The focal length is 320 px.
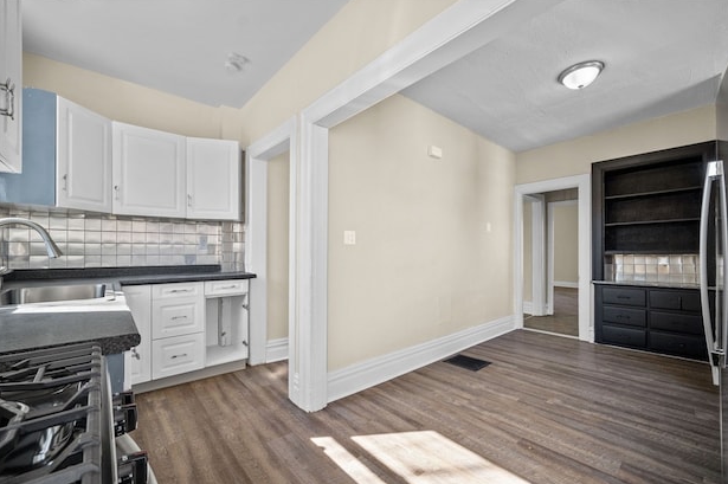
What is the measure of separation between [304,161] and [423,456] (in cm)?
201

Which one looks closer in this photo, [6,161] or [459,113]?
[6,161]

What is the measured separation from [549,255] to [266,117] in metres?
5.36

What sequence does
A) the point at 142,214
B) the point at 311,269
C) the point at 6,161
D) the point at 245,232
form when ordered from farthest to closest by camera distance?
the point at 245,232 > the point at 142,214 > the point at 311,269 > the point at 6,161

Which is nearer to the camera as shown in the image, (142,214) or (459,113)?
(142,214)

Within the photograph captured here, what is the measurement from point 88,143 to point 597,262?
5268 mm

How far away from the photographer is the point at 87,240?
2.74 metres

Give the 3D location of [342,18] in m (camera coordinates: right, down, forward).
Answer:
(-0.14, -1.49, 2.16)

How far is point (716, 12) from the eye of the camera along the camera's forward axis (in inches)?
80.1

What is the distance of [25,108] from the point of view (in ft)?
7.19

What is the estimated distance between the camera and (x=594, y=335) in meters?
3.87

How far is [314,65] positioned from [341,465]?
8.52 feet

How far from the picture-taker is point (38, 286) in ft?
6.88

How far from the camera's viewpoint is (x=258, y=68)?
2773 millimetres

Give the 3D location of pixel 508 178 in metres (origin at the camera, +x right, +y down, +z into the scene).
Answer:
(2.09, -0.92, 4.63)

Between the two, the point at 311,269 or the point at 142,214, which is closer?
the point at 311,269

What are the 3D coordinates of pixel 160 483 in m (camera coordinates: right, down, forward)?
(-0.98, 1.16, 1.53)

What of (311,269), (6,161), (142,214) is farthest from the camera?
(142,214)

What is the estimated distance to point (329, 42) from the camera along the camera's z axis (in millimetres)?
2254

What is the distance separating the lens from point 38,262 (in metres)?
2.51

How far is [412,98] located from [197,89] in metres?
2.10

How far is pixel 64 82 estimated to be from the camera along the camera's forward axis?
2.72 metres

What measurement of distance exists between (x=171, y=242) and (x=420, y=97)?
282 centimetres
